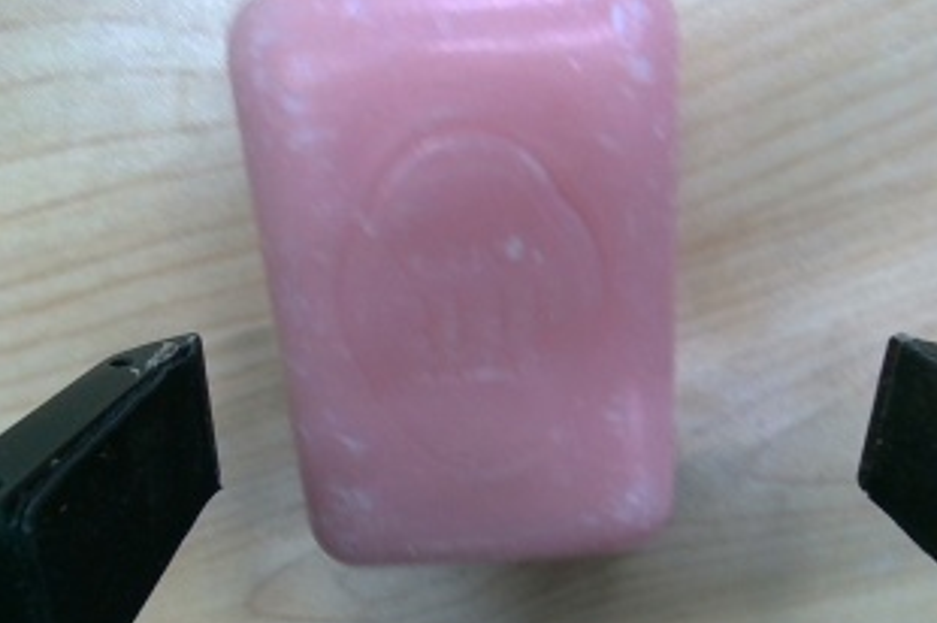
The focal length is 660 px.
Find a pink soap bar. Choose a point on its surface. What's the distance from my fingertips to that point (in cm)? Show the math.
Where the fingertips would meet: at (527, 359), depth: about 11.2 cm
Pink soap bar: at (457, 110), depth: about 7.5 cm
Ahead = object depth - fingertip depth = 7.5 - 11.2 = -3.7 cm
Right of the fingertips: about -1.1 cm
Down from the fingertips: about -2.9 cm
Distance = sqrt(ahead^2 + right^2 + down^2) = sqrt((-3.7)^2 + (-1.1)^2 + (-2.9)^2) = 4.8 cm
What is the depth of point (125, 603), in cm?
7.1
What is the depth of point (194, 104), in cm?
10.2
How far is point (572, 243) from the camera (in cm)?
8.0
